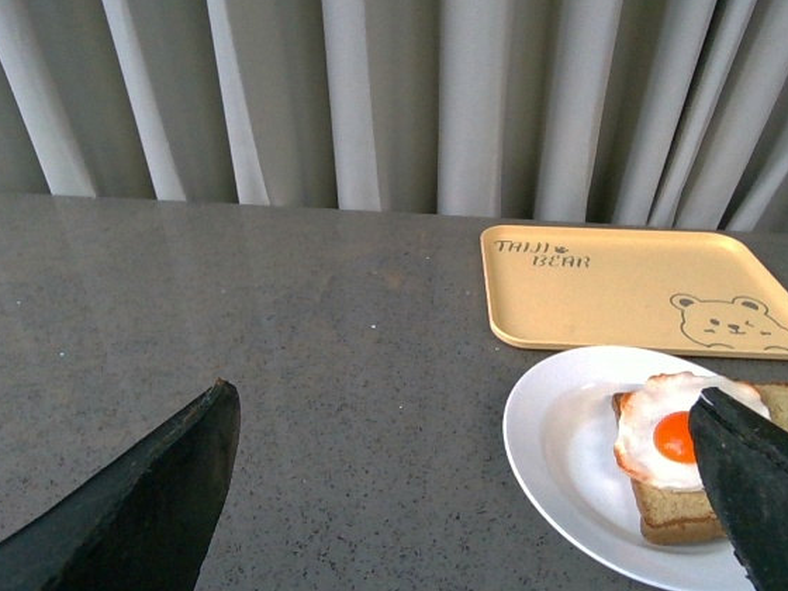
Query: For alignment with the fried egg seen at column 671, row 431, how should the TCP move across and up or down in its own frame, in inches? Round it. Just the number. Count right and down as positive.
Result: [6, 8]
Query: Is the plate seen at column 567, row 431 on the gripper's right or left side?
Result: right
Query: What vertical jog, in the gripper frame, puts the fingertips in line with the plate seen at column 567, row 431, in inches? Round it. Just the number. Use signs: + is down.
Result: 9
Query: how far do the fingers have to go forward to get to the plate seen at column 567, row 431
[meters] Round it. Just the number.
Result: 0.22
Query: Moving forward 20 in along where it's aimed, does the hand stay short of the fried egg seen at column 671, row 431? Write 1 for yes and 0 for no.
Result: 0
